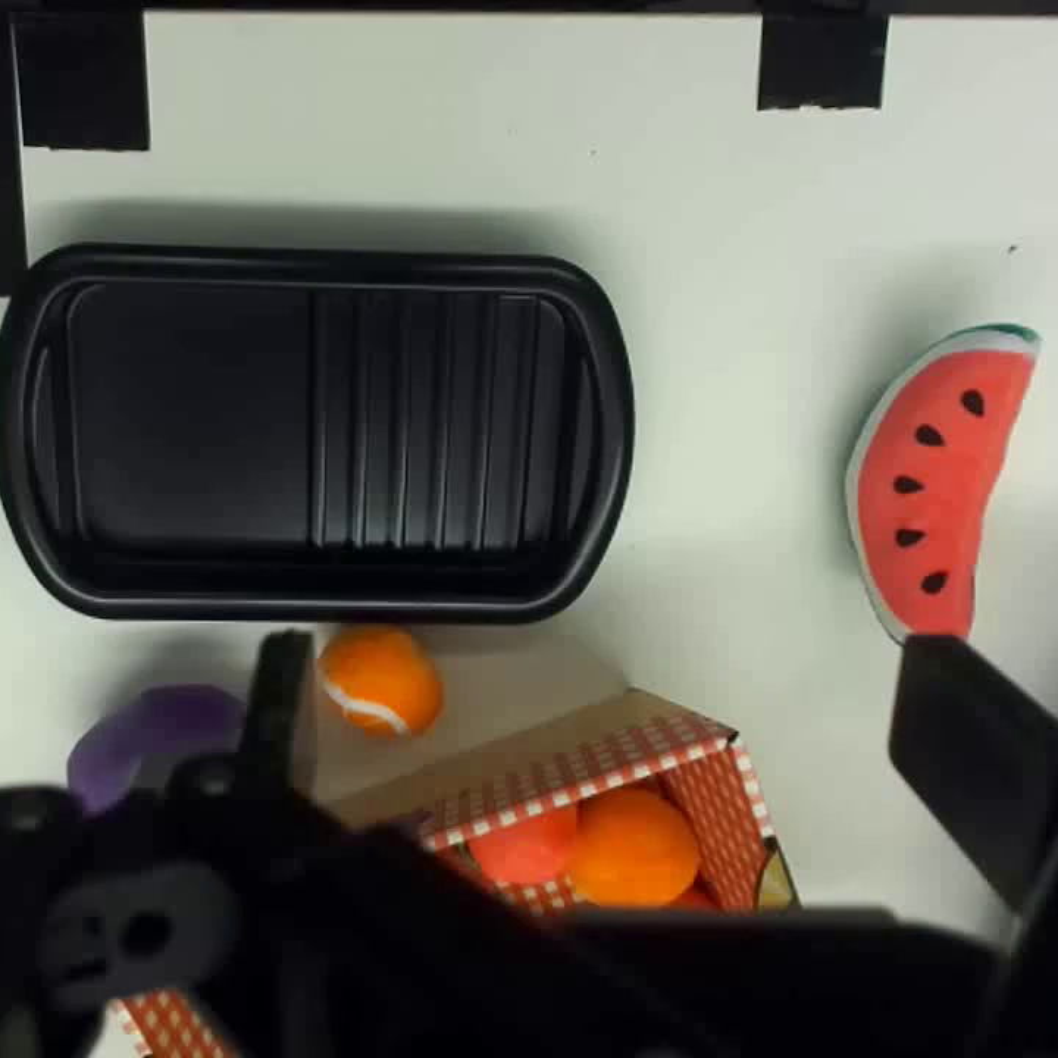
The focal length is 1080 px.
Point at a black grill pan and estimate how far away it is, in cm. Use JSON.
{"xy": [315, 428], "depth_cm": 45.2}
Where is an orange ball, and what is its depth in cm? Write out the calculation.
Pixel: (381, 681)
Opposite edges: (379, 628), (379, 735)
Size in pixels = 735 - 628 = 107 px
Actual size ≈ 4.5 cm
Distance = focal length · actual size / size in pixels = 1080 · 4.5 / 107 = 45.4 cm
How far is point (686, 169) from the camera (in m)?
0.431
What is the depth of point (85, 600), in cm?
45.2
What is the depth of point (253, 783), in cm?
11.5
